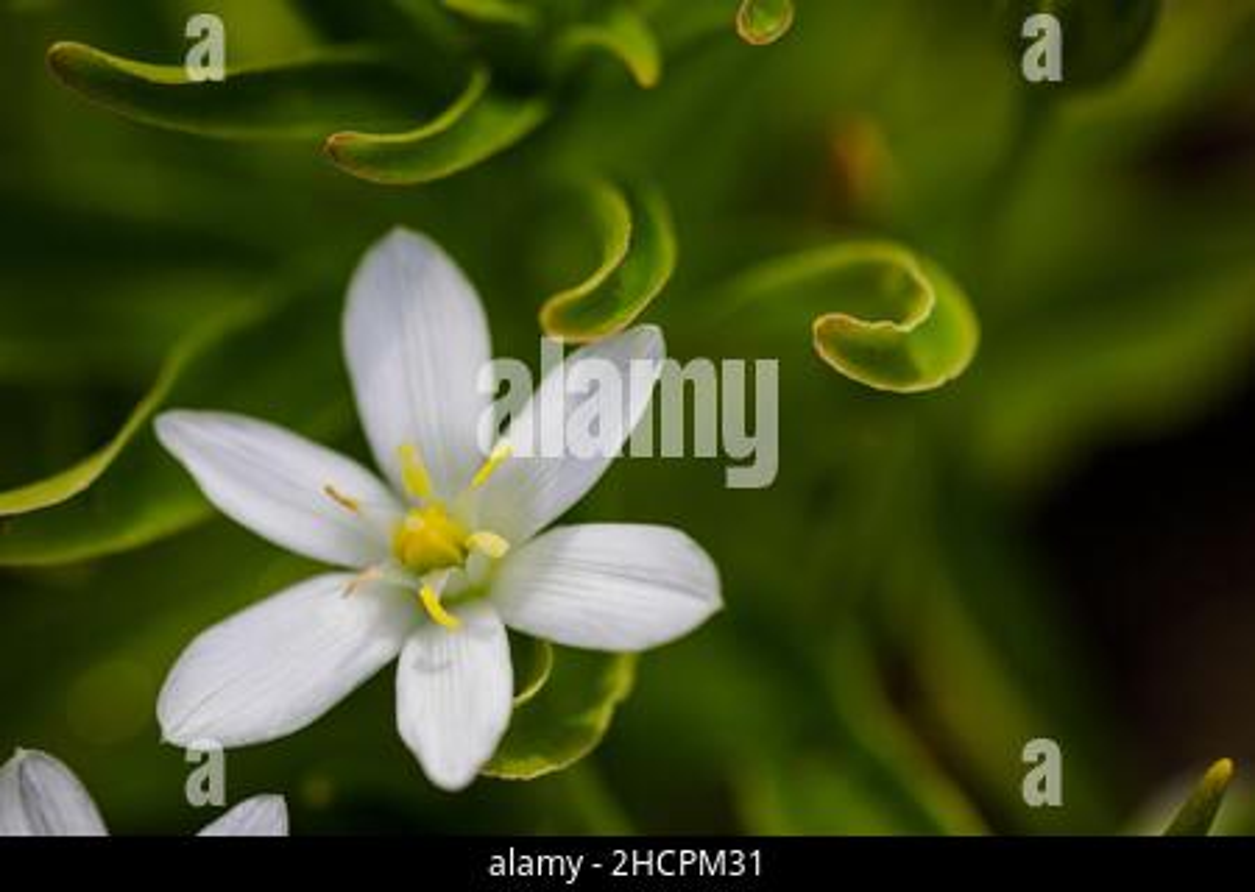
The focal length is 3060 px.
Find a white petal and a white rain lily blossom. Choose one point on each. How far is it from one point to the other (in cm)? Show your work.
White petal: at (416, 358), depth ≈ 18.9 cm
White rain lily blossom: at (425, 536), depth ≈ 18.5 cm
Offset across the image ≈ 1.1 cm
Depth offset = 18.9 − 18.5 = 0.4 cm
Straight-line distance = √(offset across the image² + depth offset²) = √(1.1² + 0.4²) = 1.2 cm
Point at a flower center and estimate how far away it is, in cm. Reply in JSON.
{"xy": [430, 533], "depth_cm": 18.5}
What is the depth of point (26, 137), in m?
0.23
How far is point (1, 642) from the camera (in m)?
0.22
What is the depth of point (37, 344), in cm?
21.4
